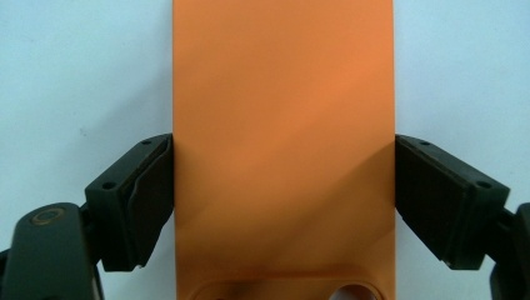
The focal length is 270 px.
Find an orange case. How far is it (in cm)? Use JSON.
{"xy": [284, 61], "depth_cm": 8.5}
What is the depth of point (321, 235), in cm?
8.6
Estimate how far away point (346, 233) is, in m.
0.09
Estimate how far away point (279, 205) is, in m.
0.09
